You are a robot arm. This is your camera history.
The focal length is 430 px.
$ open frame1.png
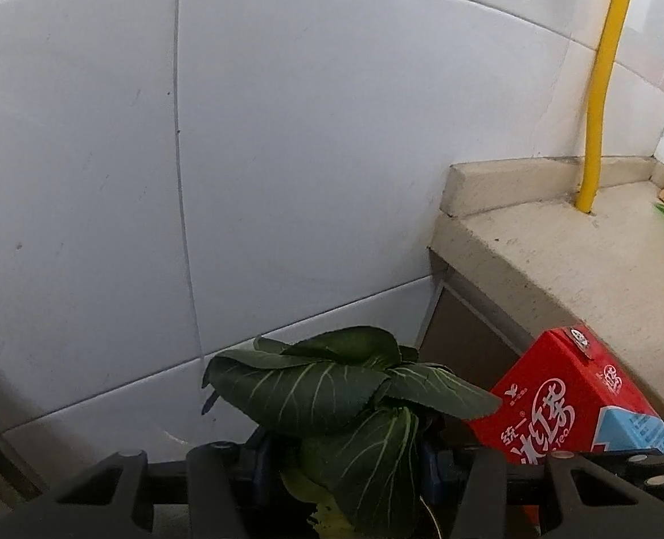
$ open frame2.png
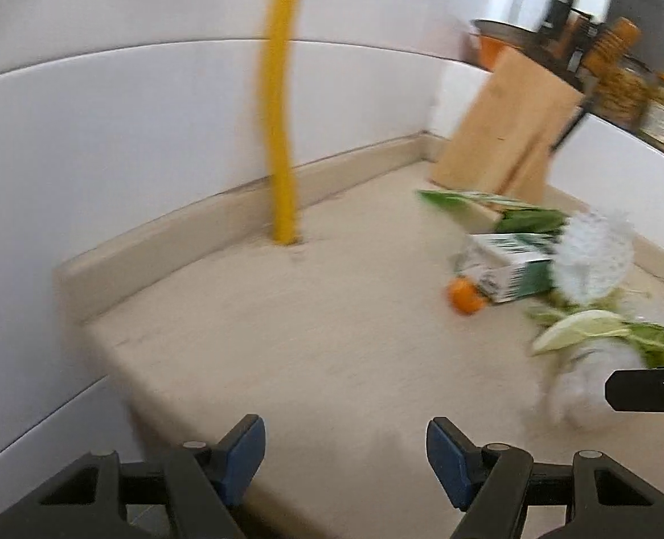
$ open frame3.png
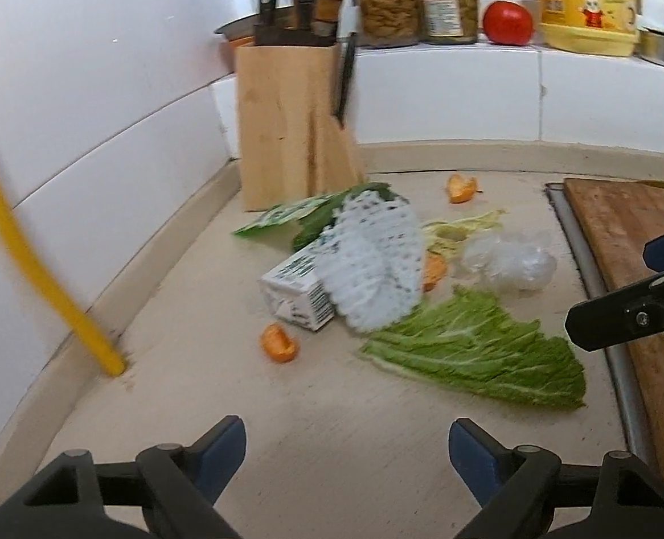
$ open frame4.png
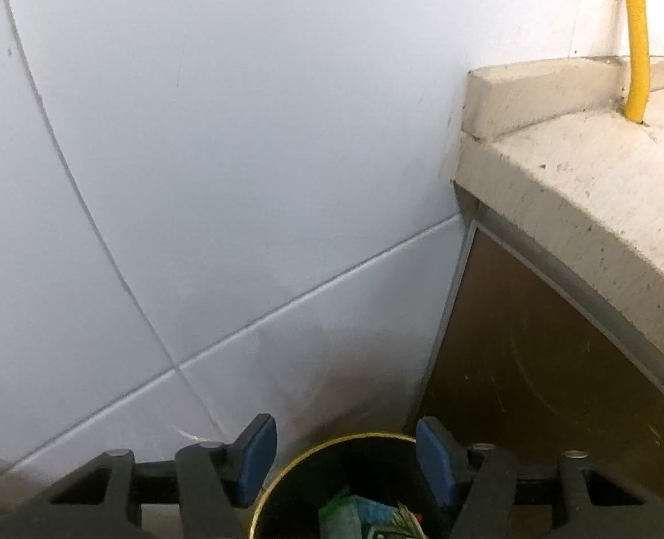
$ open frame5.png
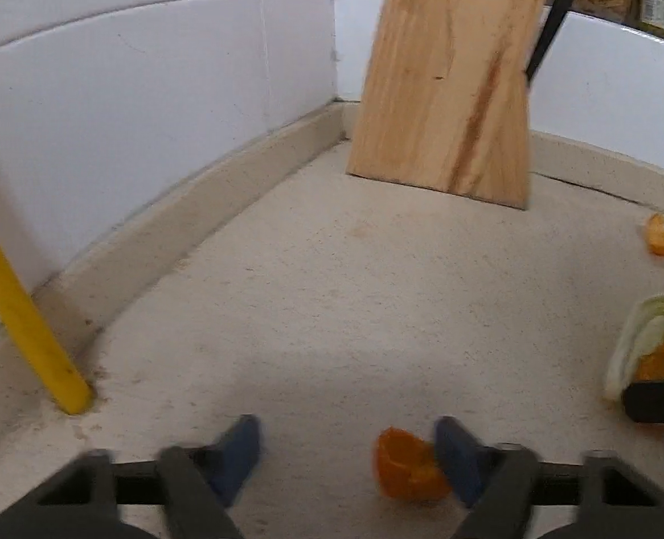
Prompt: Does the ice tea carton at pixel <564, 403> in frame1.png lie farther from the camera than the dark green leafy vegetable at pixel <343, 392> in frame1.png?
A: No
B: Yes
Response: B

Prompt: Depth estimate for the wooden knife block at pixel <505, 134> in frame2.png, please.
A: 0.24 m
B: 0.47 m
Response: B

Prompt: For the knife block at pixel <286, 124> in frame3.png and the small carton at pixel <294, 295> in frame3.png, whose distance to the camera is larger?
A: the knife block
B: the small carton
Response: A

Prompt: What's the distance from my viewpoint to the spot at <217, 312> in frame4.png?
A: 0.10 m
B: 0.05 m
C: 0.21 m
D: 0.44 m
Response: C

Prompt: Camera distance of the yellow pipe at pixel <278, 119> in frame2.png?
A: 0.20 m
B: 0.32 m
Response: B

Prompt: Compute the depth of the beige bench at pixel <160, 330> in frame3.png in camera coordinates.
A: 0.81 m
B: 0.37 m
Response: B

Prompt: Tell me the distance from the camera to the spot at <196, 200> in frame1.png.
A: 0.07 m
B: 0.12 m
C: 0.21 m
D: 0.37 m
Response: C

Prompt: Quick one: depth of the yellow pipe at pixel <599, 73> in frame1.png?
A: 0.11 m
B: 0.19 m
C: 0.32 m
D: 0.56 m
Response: C

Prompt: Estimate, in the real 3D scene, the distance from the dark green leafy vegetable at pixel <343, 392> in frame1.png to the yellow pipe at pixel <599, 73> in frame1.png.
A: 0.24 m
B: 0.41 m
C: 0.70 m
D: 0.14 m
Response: B

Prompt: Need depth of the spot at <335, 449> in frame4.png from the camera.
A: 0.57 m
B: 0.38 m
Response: B

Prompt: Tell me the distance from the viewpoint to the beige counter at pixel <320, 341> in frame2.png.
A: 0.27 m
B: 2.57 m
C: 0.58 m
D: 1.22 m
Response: A

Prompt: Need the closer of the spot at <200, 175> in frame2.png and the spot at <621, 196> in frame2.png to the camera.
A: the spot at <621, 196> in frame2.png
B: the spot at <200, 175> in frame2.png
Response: B

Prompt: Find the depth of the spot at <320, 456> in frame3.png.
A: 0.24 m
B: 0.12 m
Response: A

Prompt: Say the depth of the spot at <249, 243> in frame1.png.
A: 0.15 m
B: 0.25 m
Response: B

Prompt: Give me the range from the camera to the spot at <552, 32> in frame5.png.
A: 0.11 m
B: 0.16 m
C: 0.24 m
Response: C

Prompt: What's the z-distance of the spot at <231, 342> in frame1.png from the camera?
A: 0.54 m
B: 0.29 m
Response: B

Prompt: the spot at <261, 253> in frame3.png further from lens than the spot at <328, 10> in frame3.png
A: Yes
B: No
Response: A

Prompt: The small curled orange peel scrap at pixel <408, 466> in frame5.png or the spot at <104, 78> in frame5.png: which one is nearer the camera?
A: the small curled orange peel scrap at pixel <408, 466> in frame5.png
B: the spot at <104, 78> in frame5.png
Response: A

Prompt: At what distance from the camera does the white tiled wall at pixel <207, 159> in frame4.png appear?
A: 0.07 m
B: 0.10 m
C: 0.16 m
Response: C

